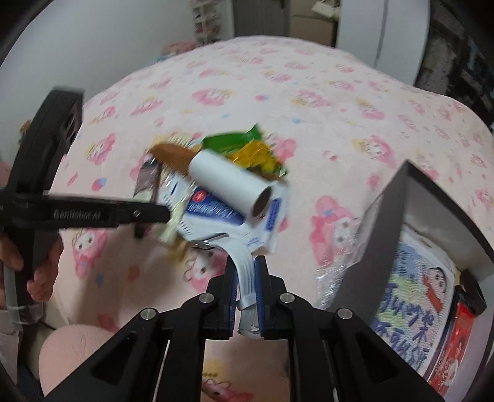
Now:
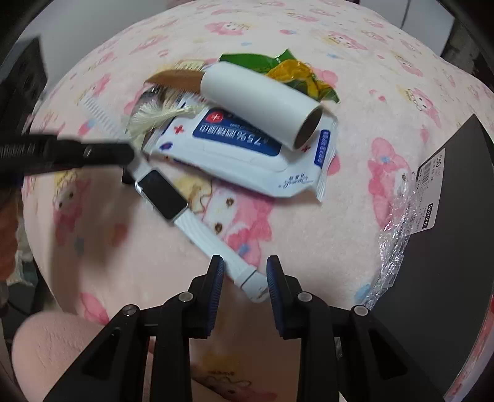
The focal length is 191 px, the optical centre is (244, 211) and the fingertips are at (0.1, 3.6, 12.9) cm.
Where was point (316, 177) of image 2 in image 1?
[267, 239]
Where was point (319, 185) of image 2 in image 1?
[271, 242]
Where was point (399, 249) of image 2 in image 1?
[336, 280]
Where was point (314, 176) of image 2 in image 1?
[265, 238]
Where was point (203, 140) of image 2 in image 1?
[191, 216]
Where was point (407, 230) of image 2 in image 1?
[343, 265]
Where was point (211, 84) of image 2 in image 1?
[195, 171]
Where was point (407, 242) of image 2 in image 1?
[344, 274]
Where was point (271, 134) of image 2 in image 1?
[237, 210]
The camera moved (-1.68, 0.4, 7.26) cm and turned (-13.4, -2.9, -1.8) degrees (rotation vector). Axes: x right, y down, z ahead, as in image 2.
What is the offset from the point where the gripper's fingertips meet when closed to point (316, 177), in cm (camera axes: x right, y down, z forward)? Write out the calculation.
Match in image 1: (267, 239)
Lens distortion: too large to triangulate
Depth ≈ 12.4 cm
Right of the camera ≈ 5.0 cm
Down from the camera ≈ -2.3 cm
From the fingertips = (right, down, depth) - fingertips = (5.0, -2.3, 12.4) - (0.1, 3.6, 12.9) = (4.9, -5.9, -0.5) cm
Between the fingers? no
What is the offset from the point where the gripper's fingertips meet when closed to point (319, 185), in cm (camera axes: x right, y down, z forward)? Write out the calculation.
Match in image 1: (271, 242)
Lens distortion: too large to triangulate
Depth ≈ 12.8 cm
Right of the camera ≈ 5.4 cm
Down from the camera ≈ -1.9 cm
From the fingertips = (right, down, depth) - fingertips = (5.4, -1.9, 12.8) - (0.1, 3.6, 12.9) = (5.3, -5.5, -0.1) cm
Between the fingers? no
